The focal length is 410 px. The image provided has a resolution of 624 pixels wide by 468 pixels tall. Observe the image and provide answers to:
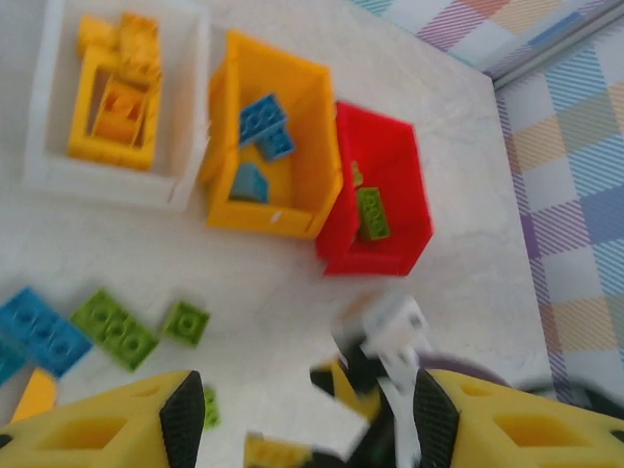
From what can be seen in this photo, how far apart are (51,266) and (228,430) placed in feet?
0.66

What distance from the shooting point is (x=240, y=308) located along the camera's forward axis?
15.46 inches

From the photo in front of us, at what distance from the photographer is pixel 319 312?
1.454ft

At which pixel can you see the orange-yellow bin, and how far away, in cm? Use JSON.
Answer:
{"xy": [271, 143], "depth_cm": 43.8}

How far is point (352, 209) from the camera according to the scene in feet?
1.31

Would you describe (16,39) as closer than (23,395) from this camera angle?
No

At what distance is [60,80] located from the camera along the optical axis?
0.35m

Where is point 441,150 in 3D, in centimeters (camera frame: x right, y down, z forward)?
(20.9, -13.5, 66.2)

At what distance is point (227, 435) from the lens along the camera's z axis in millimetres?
353

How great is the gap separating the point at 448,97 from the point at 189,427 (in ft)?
2.45

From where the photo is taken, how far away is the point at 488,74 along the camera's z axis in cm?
84.8

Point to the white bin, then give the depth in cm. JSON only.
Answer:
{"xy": [114, 89], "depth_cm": 33.5}

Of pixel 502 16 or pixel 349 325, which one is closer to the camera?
pixel 349 325

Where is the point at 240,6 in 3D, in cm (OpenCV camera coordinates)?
(-8.7, -27.9, 49.9)

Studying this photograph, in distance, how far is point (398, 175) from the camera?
492 mm

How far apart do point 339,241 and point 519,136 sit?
622 mm

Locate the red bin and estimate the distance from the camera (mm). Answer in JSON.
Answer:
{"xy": [380, 195], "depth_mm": 512}

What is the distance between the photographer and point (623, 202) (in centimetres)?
68.3

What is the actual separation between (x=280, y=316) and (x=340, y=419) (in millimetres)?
126
